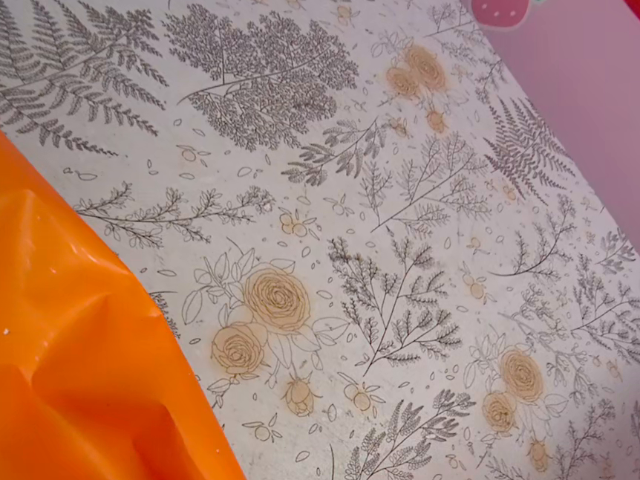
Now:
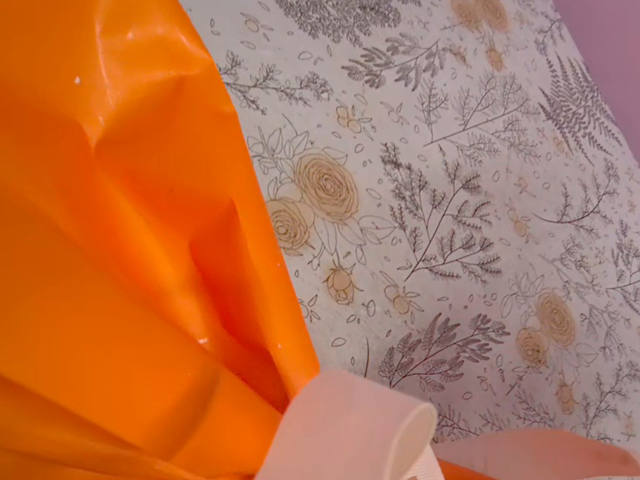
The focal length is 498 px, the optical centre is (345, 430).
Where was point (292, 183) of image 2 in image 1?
[242, 305]
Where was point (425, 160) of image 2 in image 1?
[373, 246]
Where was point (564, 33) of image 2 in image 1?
[505, 74]
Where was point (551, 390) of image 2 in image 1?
[522, 451]
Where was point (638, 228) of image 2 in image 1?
[599, 258]
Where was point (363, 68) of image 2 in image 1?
[303, 168]
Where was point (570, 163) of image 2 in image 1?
[523, 209]
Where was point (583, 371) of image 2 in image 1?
[555, 423]
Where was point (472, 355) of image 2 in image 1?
[439, 435]
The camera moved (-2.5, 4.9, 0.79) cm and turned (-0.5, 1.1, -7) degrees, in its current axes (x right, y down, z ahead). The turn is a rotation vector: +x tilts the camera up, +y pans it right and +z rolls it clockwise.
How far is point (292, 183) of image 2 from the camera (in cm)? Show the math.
In image 1: (242, 305)
Lens distortion: small, but non-square pixels can throw off triangulation
Depth ≈ 26.1 cm
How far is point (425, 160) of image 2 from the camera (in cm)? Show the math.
In image 1: (373, 246)
Lens distortion: small, but non-square pixels can throw off triangulation
Depth ≈ 32.1 cm
